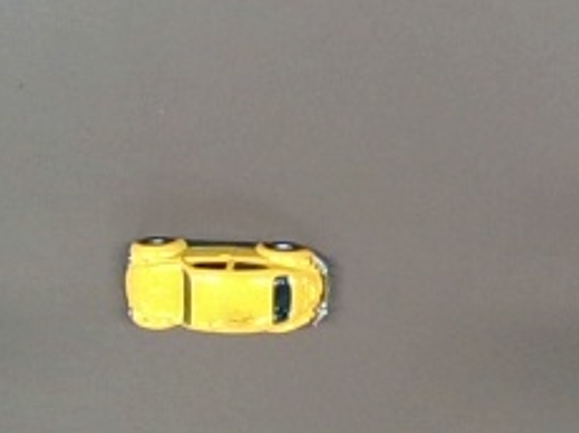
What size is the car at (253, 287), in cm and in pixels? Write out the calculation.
Physical size ≈ 10.9 cm
Edge pixels: (124, 282), (327, 291)
Apparent size = √((327 - 124)² + (291 - 282)²) = 203 px
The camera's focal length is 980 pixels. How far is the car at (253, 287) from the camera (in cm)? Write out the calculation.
Distance from the camera = focal length × physical size / apparent size = 980 × 10.9 / 203 = 52.6 cm
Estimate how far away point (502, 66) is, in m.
0.514
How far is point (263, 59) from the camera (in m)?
0.517
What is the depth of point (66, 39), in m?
0.517
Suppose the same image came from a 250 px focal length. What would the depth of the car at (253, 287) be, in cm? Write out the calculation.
Distance from the camera = focal length × physical size / apparent size = 250 × 10.9 / 203 = 13.4 cm
